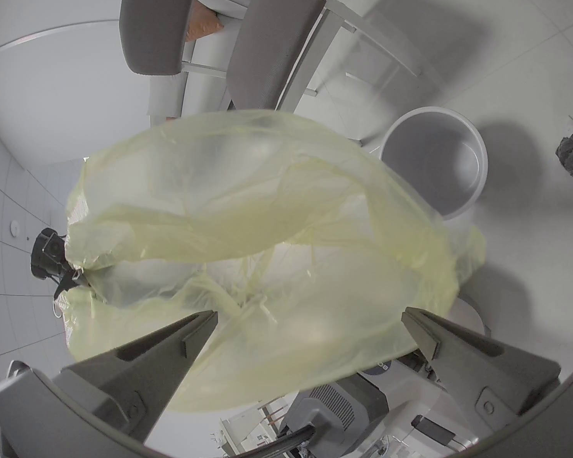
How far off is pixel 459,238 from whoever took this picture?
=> 0.458 meters.
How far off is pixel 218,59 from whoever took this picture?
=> 0.951 meters.
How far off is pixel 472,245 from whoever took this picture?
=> 0.423 meters.
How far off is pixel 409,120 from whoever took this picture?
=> 0.330 meters.
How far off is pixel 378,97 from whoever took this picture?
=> 0.570 meters.
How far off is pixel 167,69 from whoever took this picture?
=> 0.475 meters.
